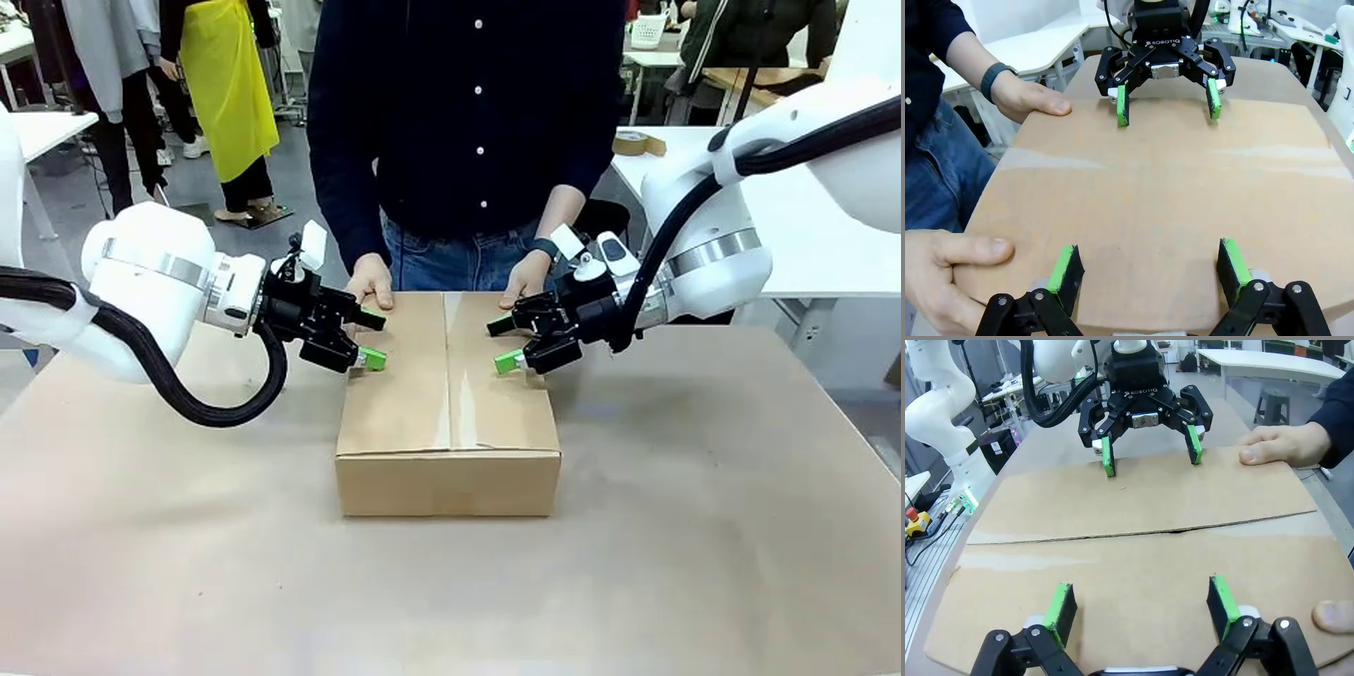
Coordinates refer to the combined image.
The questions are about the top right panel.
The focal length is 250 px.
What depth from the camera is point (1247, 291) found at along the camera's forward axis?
0.296 feet

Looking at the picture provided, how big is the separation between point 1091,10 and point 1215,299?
1.954 m

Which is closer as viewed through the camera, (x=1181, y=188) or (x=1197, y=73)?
(x=1181, y=188)

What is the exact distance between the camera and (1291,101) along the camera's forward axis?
1.517 feet

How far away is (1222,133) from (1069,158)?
0.479 feet

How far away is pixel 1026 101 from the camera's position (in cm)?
28.7

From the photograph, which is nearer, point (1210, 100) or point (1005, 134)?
point (1210, 100)

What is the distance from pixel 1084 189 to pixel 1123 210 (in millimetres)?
38

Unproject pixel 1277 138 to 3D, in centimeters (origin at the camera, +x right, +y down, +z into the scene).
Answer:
(14.7, -3.3, 22.3)

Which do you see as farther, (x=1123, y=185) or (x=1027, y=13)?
(x=1027, y=13)

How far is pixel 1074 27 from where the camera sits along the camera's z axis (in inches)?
40.70

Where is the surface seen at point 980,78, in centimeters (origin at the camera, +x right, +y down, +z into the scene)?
(-21.4, -13.4, 30.6)

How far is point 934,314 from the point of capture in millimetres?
116

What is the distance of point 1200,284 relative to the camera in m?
0.137

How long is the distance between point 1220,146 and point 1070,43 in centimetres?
83.9

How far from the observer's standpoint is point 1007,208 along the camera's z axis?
0.190m

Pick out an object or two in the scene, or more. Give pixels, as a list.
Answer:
- dark band (990, 75)

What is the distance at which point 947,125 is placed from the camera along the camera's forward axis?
36.7 centimetres
